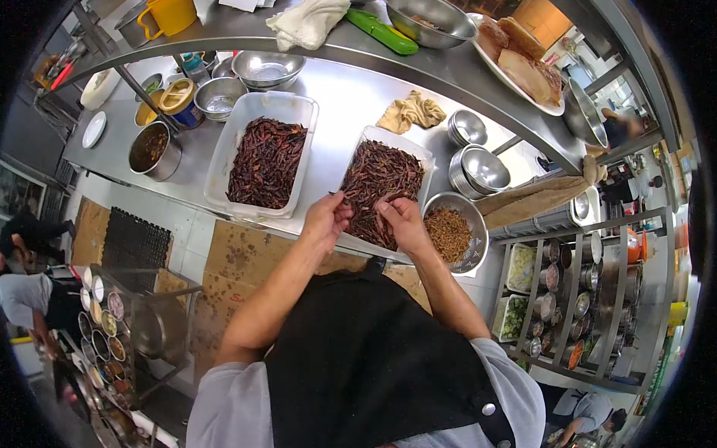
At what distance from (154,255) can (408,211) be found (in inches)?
80.99

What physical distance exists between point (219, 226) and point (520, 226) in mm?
2192

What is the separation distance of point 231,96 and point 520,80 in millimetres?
835

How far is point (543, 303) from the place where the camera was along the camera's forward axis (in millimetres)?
1094

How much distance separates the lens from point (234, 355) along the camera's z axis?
1.094ft

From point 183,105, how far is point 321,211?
0.63 meters

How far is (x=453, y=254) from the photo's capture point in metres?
0.70

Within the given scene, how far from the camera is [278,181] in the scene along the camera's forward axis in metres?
0.60

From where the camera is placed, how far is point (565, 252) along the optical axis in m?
1.12

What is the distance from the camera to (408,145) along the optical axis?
72.9 centimetres

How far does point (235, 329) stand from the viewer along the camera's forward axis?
0.34m

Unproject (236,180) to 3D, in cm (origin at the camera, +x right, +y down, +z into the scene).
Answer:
(-33.6, -12.0, 57.5)

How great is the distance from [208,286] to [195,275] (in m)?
0.15

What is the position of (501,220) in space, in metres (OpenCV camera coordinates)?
(0.450, -0.013, 0.635)

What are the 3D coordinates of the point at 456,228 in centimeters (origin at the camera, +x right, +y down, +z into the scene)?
(32.1, 1.6, 72.0)

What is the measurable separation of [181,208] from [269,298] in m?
1.63

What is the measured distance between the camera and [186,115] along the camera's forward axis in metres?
0.58

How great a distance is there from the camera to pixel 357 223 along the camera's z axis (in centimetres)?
68.3
